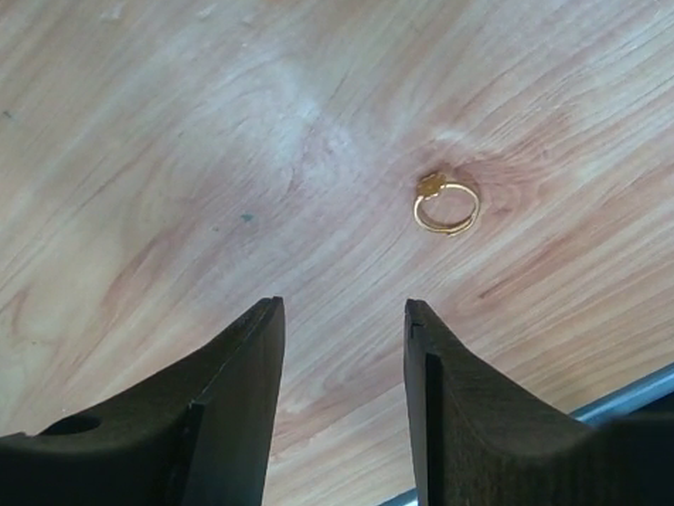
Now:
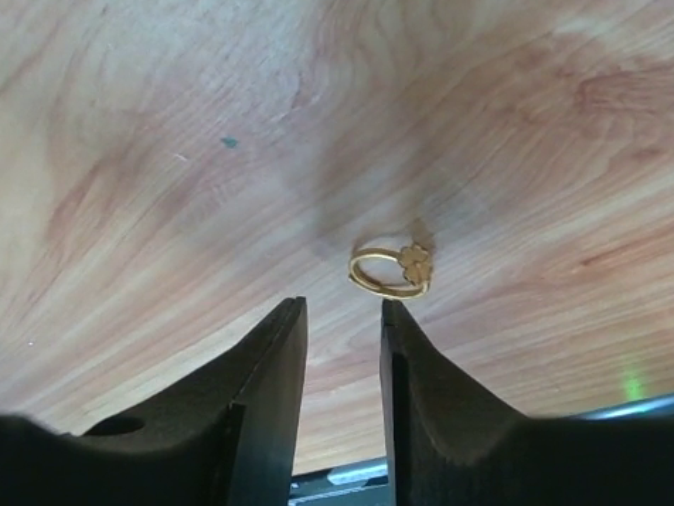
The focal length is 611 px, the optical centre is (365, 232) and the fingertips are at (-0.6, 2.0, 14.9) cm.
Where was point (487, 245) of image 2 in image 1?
[415, 286]
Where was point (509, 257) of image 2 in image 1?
[431, 295]
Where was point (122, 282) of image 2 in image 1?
[154, 339]
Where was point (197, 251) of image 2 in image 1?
[215, 306]
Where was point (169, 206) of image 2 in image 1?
[199, 269]
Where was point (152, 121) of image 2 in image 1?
[198, 204]
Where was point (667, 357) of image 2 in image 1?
[558, 376]
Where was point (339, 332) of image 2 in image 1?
[316, 375]
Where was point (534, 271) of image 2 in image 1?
[449, 305]
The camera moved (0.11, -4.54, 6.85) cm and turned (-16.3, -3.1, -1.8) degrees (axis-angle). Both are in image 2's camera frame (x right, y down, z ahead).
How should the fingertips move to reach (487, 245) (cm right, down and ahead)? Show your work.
Same point in image 1: (415, 286)
Lens distortion: small
With the camera's turn undone = (415, 286) rotated by (16.3, 3.1, 1.8) degrees = (451, 112)
Disparity in y = 112 − 245 = -133 px
Pixels from centre = 112 − 232 = -120 px
Depth = (focal length × move down − pixels from centre × move ahead) / disparity = (611 × (-4.54) − (-120) × 6.85) / (-133) = (-2773.94 − (-822)) / (-133) = -1951.94 / (-133) = 14.7 cm
Right of the camera = (x − centre x) × depth / focal length = (487 − 365) × 14.7 / 611 = 2.9 cm
Down from the camera = (y − centre y) × depth / focal length = (245 − 232) × 14.7 / 611 = 0.3 cm
Offset = (right, down, depth) − fingertips = (2.9, 0.3, 14.7) − (-0.6, 2.0, 14.9) = (3.5, -1.7, -0.2) cm
Between the fingers? maybe
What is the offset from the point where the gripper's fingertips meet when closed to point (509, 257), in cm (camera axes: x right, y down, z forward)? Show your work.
Same point in image 1: (431, 295)
Lens distortion: small
With the camera's turn undone = (431, 295) rotated by (16.3, 3.1, 1.8) degrees = (467, 122)
Disparity in y = 122 − 257 = -135 px
Pixels from centre = 122 − 232 = -110 px
Depth = (focal length × move down − pixels from centre × move ahead) / disparity = (611 × (-4.54) − (-110) × 6.85) / (-135) = (-2773.94 − (-753.5)) / (-135) = -2020.44 / (-135) = 15.0 cm
Right of the camera = (x − centre x) × depth / focal length = (509 − 365) × 15.0 / 611 = 3.5 cm
Down from the camera = (y − centre y) × depth / focal length = (257 − 232) × 15.0 / 611 = 0.6 cm
Offset = (right, down, depth) − fingertips = (3.5, 0.6, 15.0) − (-0.6, 2.0, 14.9) = (4.1, -1.4, 0.1) cm
Between the fingers? maybe
